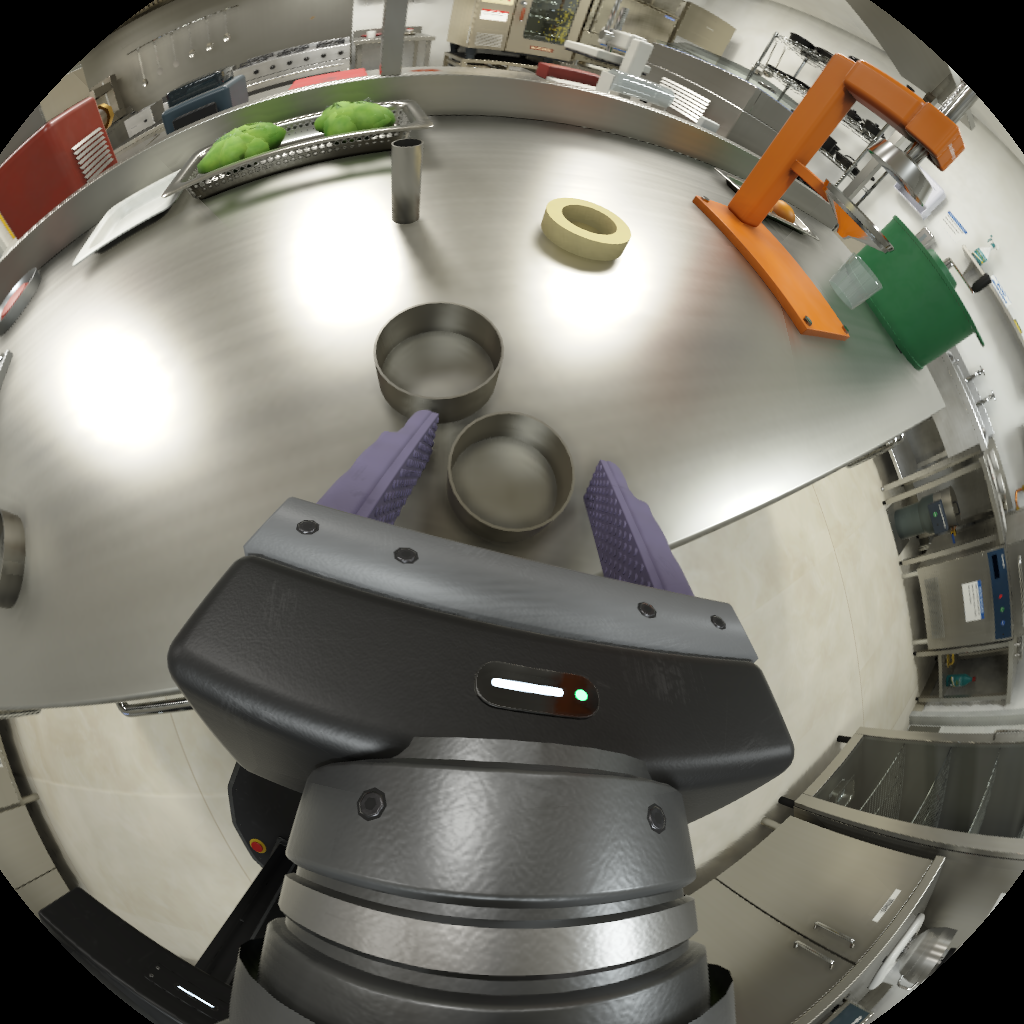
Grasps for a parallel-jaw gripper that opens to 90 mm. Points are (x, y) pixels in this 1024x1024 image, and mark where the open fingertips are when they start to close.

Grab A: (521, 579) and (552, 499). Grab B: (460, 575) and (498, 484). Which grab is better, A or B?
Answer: B

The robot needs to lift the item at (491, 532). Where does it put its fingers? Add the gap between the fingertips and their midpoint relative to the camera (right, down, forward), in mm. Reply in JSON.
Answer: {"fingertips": [[473, 556], [495, 507]], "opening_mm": 27, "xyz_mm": [-13, 10, 181]}

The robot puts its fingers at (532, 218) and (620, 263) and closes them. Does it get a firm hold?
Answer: Yes

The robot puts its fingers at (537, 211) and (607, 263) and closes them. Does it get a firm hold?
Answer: Yes

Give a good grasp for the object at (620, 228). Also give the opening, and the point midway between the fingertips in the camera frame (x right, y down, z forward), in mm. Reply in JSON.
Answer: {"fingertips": [[537, 215], [629, 251]], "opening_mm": 90, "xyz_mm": [66, -254, 272]}

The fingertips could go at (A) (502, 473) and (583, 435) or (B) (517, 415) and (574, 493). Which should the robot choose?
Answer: A

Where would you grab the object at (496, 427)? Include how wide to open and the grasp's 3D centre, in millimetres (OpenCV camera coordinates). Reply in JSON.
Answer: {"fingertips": [[431, 460], [579, 495]], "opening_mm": 79, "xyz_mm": [-2, -17, 191]}

